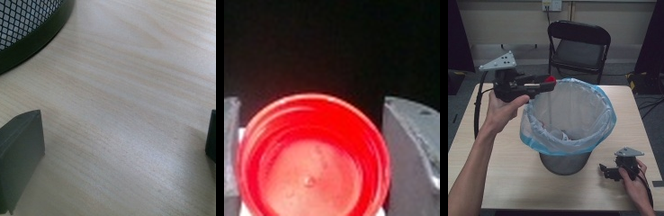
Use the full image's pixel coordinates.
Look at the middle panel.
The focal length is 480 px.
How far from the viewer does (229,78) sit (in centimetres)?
151.6

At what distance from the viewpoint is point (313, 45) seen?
138.7cm

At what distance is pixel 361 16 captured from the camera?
131.3 centimetres

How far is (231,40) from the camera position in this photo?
4.780 feet

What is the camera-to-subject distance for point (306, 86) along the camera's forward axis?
4.757 ft

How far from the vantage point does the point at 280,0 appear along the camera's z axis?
4.463 ft

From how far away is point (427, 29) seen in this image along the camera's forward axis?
4.191ft

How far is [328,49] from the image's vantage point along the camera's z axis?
1378 mm

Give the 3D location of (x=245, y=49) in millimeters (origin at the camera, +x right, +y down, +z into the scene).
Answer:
(-272, -180, 1458)

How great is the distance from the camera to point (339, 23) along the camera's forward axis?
1.337m

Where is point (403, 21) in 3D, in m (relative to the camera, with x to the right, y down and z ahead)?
(0.181, -0.227, 1.285)

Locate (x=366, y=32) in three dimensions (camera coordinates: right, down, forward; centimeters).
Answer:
(8.7, -20.7, 132.6)
